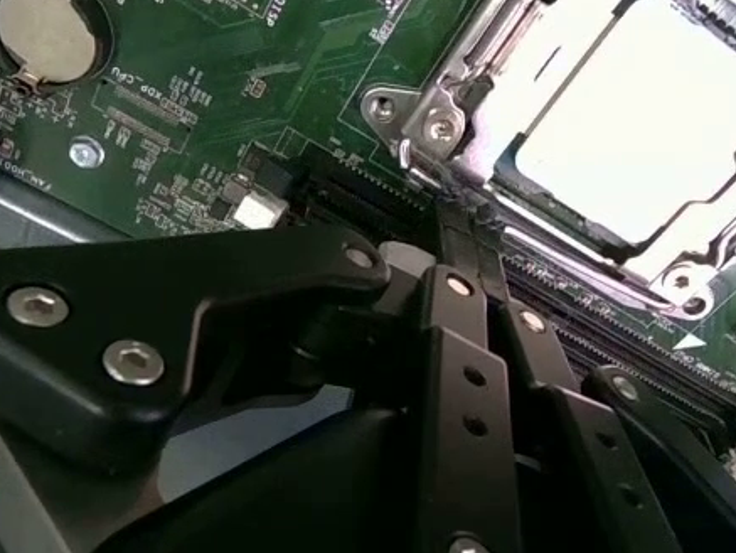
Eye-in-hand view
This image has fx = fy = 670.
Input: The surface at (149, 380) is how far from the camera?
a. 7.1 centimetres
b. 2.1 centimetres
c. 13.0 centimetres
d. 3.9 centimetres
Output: a.
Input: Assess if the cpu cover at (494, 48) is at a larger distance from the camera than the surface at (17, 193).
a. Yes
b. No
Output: b.
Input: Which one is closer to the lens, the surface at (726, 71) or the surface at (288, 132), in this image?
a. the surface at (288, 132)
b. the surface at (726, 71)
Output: b.
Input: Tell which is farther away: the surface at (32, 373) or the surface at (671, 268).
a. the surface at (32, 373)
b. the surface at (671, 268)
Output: b.
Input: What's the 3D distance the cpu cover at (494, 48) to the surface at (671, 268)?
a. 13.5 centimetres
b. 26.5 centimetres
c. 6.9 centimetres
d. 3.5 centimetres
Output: c.
